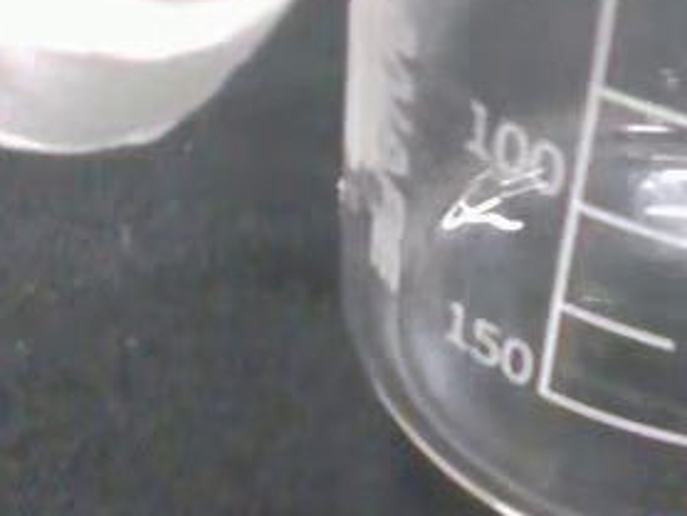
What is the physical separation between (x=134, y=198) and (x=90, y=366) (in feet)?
0.075

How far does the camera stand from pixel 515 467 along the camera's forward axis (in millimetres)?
130

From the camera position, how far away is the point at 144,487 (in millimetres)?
133

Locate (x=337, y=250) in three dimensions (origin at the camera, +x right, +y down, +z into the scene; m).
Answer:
(-0.001, -0.001, 0.153)

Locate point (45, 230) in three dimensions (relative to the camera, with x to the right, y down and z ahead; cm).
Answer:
(-3.0, -0.3, 15.6)

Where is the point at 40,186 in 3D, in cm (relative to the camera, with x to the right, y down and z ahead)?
(-3.1, -0.7, 16.1)

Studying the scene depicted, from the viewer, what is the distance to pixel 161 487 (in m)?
0.133

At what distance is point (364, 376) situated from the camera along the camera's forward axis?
0.141 m

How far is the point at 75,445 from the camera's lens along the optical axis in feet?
0.449

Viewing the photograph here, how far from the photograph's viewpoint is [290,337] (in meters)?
0.145

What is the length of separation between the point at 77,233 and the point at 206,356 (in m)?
0.022

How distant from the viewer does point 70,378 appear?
14.2 centimetres

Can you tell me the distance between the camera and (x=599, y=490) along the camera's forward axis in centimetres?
12.7

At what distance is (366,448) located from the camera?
135 millimetres
